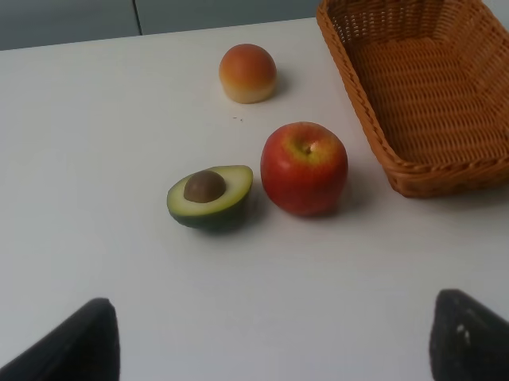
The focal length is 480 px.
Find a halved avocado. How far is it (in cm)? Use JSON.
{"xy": [211, 196], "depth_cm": 43.6}
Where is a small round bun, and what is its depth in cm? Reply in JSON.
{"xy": [248, 71], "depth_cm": 54.3}
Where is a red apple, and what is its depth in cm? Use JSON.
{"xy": [304, 167], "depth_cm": 42.1}
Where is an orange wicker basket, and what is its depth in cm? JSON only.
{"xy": [413, 79], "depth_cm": 57.5}
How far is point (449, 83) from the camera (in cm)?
57.1
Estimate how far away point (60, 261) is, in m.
0.437
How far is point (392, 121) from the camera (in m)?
0.530
